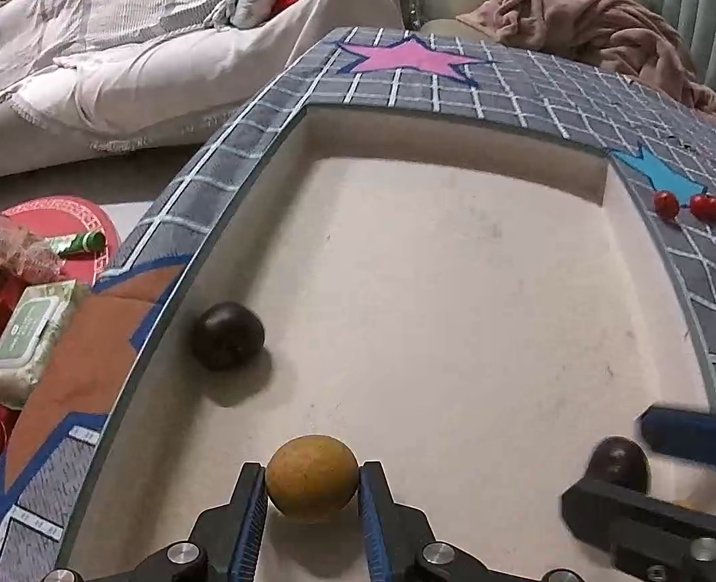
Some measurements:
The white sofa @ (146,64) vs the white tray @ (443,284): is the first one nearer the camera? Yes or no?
No

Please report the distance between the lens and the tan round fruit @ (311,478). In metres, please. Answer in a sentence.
Looking through the camera, the tan round fruit @ (311,478) is about 0.100m away.

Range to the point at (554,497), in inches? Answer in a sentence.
From the viewpoint of this photo, the point at (554,497) is 4.7in away.

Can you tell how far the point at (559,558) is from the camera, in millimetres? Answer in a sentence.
From the viewpoint of this photo, the point at (559,558) is 104mm away.

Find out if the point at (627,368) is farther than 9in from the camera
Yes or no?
No

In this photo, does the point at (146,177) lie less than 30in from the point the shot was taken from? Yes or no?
No

